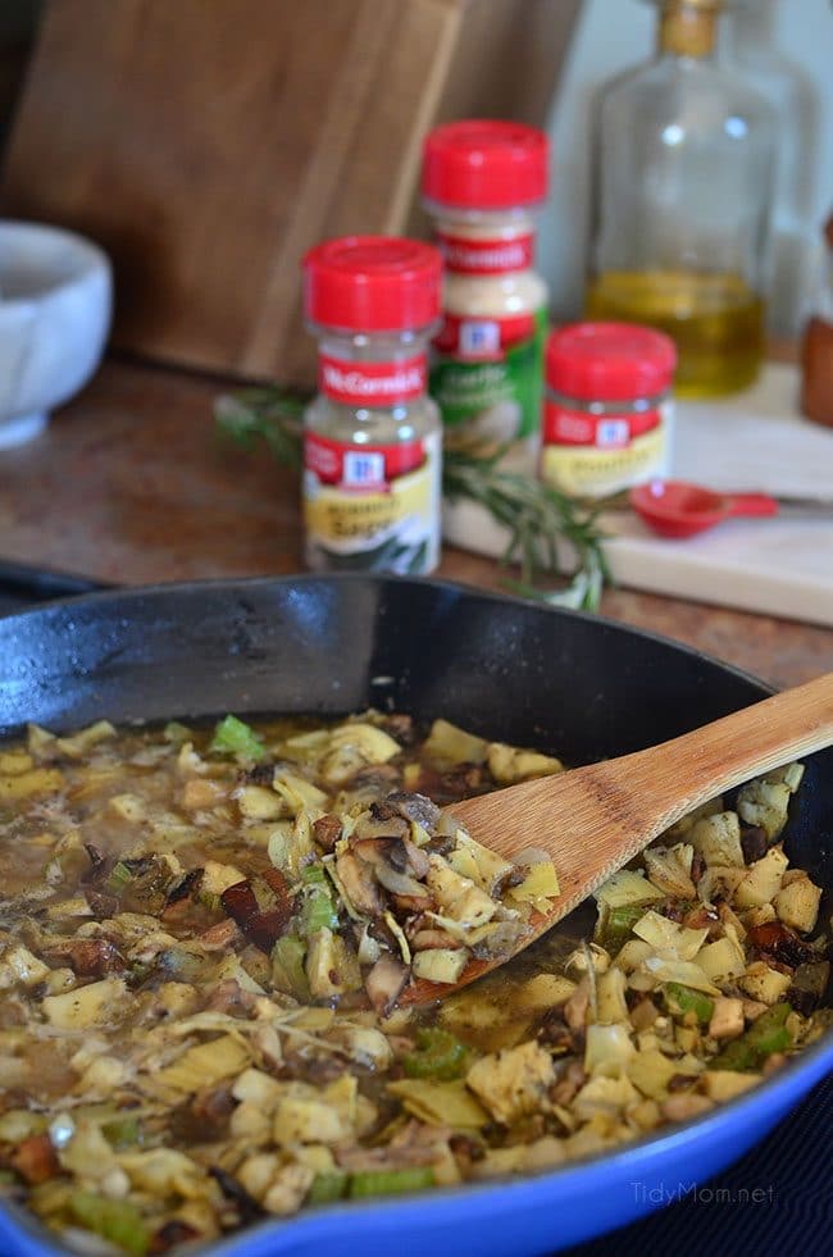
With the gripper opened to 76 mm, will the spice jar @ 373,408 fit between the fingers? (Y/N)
Y
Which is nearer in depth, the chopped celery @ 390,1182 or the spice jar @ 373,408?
The chopped celery is in front.
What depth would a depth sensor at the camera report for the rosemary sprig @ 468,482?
I'd estimate 867 mm.
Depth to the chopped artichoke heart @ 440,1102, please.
Estimated at 614 mm.
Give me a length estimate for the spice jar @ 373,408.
106 mm end to end.
